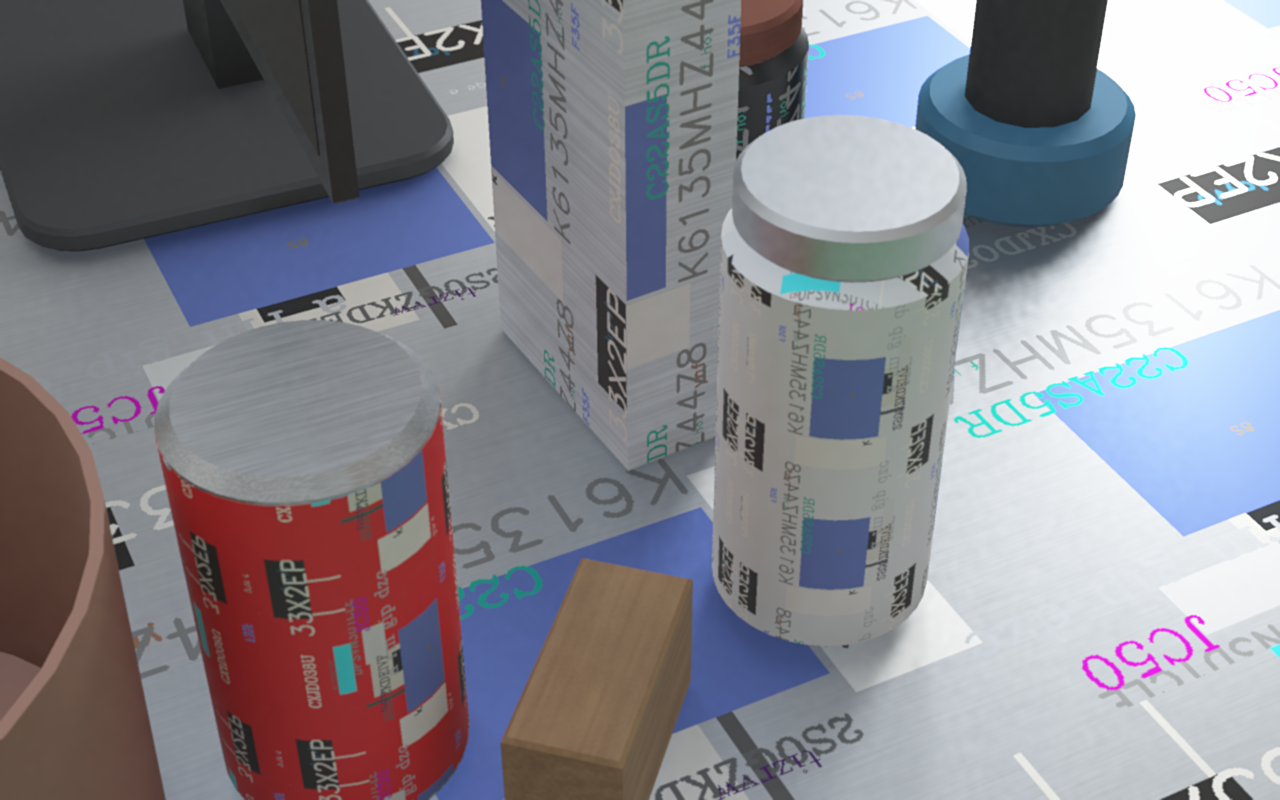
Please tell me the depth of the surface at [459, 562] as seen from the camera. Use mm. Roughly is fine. The depth is 574 mm.
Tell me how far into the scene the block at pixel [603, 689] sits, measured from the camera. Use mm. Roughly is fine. Somewhere near 478 mm.
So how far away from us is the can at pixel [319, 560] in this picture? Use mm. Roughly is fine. It's about 431 mm away.
